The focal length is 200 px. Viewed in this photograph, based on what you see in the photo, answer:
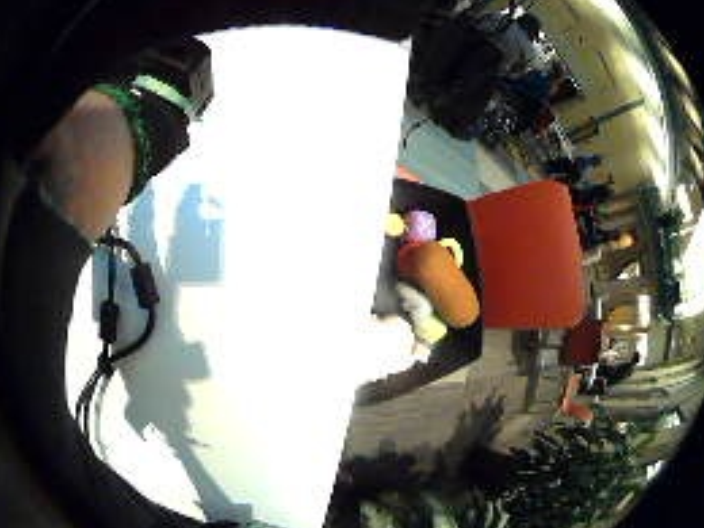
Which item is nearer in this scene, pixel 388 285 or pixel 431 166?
pixel 388 285

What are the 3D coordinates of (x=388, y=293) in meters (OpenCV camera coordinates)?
(0.082, 0.068, 0.456)

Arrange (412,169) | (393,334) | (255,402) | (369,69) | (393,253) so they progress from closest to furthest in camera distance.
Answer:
(255,402) → (369,69) → (393,334) → (393,253) → (412,169)

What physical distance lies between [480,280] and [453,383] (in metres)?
1.256

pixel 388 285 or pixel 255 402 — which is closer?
pixel 255 402

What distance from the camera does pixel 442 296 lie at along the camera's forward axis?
36.2 centimetres

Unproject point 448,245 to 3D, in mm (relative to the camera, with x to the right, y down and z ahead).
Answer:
(207, -40, 413)

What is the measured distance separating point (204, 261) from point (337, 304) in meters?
0.087

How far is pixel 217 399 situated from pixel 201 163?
0.495ft

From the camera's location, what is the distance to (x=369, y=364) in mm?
339

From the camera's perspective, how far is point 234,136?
11.7 cm

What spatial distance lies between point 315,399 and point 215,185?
0.506ft

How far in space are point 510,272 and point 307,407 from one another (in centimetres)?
52.2

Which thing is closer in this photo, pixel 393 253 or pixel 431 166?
pixel 393 253

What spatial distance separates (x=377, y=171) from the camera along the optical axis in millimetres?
157

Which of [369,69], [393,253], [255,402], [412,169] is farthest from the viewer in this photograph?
[412,169]

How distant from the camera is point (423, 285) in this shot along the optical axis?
369 mm

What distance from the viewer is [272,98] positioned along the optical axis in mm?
128

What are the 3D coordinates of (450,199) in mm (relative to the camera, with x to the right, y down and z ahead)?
(233, -153, 437)

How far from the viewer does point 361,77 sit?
6.56 inches

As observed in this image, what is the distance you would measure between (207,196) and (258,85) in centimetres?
10.9

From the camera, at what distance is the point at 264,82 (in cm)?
12.6

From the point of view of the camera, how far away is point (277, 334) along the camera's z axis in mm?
118
